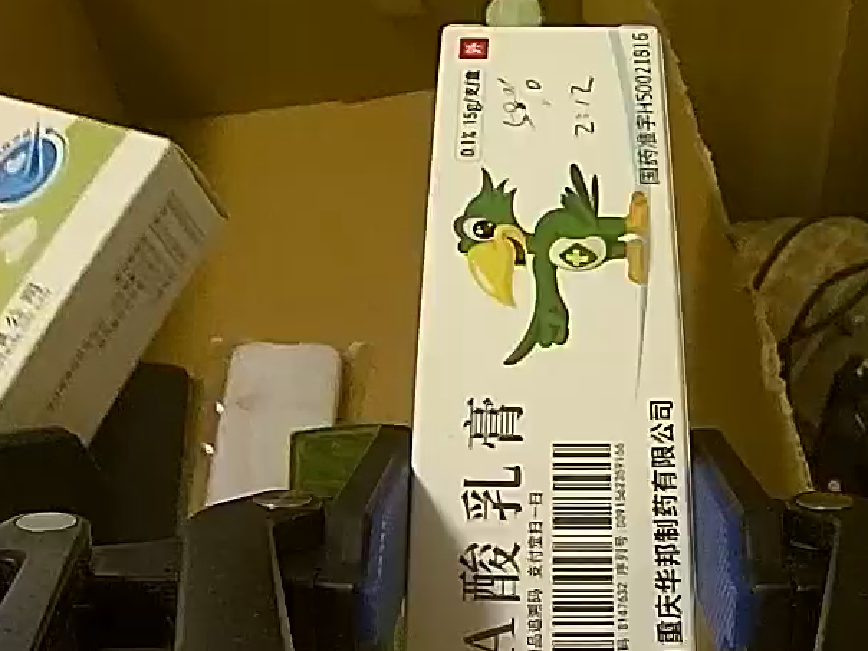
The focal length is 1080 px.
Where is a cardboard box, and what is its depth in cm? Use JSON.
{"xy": [551, 418], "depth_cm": 13.2}
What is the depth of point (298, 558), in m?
0.097
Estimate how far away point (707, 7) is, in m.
0.797
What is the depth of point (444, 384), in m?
0.135
